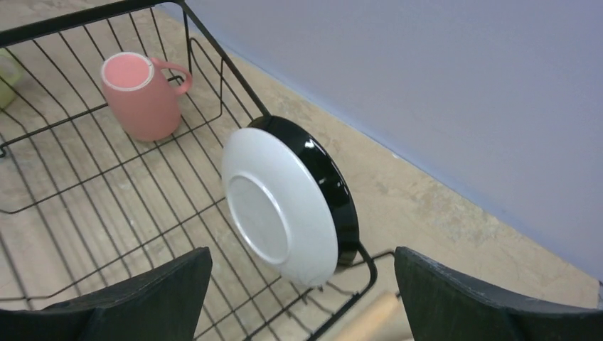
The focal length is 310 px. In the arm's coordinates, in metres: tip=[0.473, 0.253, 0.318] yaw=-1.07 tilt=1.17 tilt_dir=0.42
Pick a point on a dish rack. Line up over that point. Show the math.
Dish rack: pixel (114, 202)
Spot straight below the gripper: (263, 291)
Offset right in the image ≈ -0.209 m
Offset up in the image ≈ 0.113 m
Image right, in the arm's axes = (cos(yaw), sin(yaw)) = (cos(-1.07), sin(-1.07)) = (0.480, -0.877)
Image up, in the arm's axes = (-sin(yaw), cos(yaw)) = (0.877, 0.480)
Move = offset right × image right + offset up × image up = -0.209 × (0.480, -0.877) + 0.113 × (0.877, 0.480) = (-0.001, 0.238) m
Goal = tip + move = (0.473, 0.253) + (-0.001, 0.238) = (0.472, 0.491) m
Length of the move = √((-0.001)² + 0.238²) = 0.238 m
Lined up before moving (within 0.02 m)? 0.238 ≥ 0.02, so no
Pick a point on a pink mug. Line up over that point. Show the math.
Pink mug: pixel (141, 95)
Spot straight below the gripper: (263, 291)
Offset right in the image ≈ -0.162 m
Offset up in the image ≈ 0.211 m
Image right, in the arm's axes = (cos(yaw), sin(yaw)) = (cos(-1.07), sin(-1.07)) = (0.480, -0.877)
Image up, in the arm's axes = (-sin(yaw), cos(yaw)) = (0.877, 0.480)
Move = offset right × image right + offset up × image up = -0.162 × (0.480, -0.877) + 0.211 × (0.877, 0.480) = (0.107, 0.243) m
Goal = tip + move = (0.473, 0.253) + (0.107, 0.243) = (0.580, 0.496) m
Length of the move = √(0.107² + 0.243²) = 0.266 m
Lined up before moving (within 0.02 m)? 0.266 ≥ 0.02, so no
